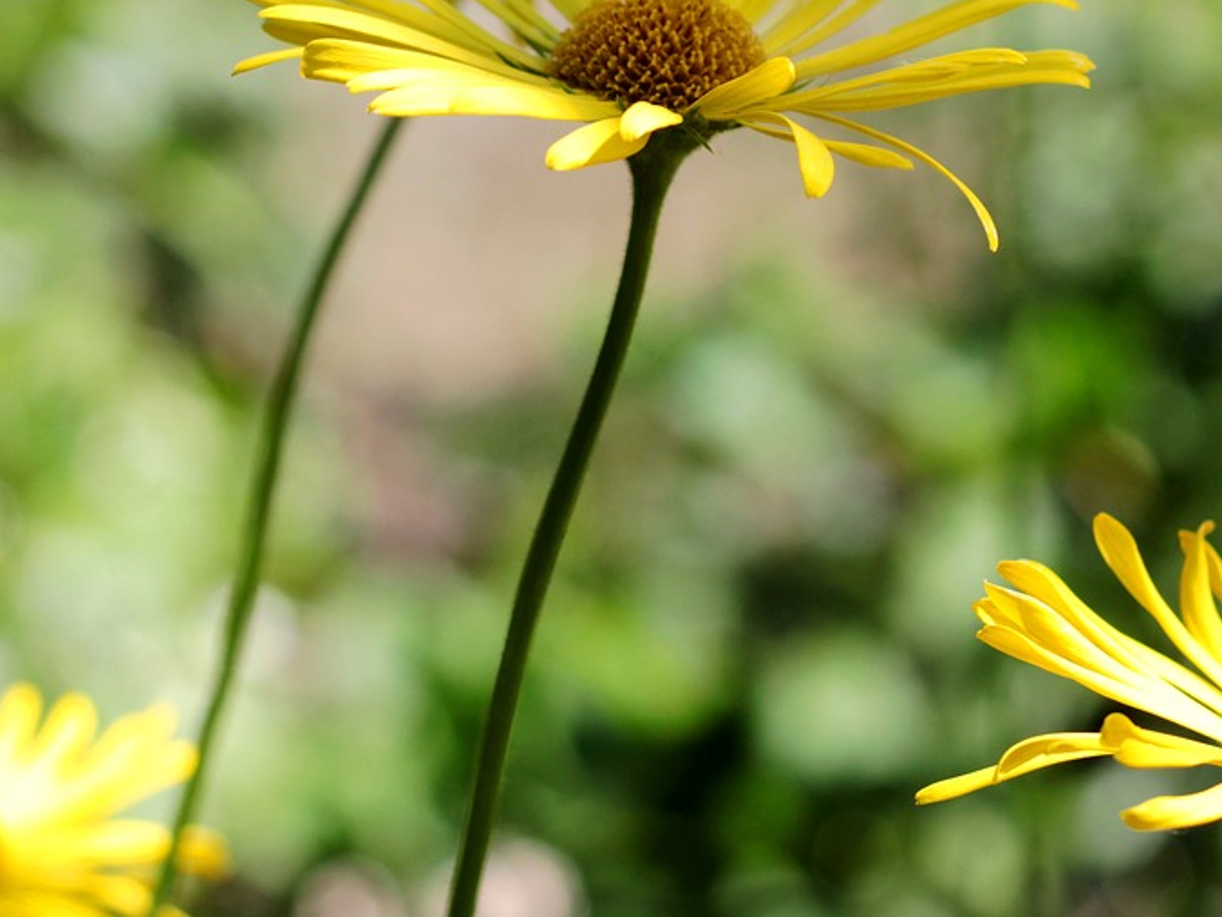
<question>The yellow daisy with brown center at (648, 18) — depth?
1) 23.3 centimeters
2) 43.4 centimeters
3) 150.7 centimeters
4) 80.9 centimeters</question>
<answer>1)</answer>
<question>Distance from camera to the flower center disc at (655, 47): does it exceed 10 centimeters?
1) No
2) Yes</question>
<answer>2)</answer>
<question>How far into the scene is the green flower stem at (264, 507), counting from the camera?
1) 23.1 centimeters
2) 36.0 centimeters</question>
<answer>1)</answer>
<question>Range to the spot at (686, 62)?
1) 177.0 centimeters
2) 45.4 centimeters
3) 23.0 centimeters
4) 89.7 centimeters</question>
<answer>3)</answer>
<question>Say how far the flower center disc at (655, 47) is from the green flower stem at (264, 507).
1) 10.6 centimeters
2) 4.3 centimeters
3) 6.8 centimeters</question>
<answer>2)</answer>
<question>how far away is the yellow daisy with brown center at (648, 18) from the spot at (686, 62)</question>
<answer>0.5 centimeters.</answer>
